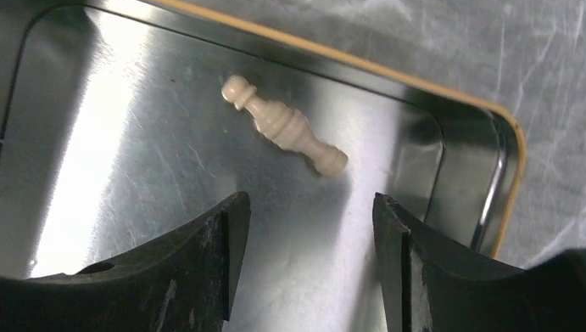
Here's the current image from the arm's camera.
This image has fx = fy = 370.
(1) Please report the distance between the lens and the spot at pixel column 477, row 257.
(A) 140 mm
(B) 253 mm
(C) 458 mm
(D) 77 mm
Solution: D
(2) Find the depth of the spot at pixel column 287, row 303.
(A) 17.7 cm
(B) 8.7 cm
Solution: A
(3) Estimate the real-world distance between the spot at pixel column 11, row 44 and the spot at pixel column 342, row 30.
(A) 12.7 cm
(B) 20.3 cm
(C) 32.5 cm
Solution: A
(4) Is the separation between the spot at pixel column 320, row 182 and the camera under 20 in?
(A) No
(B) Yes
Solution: B
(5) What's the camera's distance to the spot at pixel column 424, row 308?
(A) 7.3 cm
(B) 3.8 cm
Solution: A
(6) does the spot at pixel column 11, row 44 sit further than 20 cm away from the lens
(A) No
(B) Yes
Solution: A
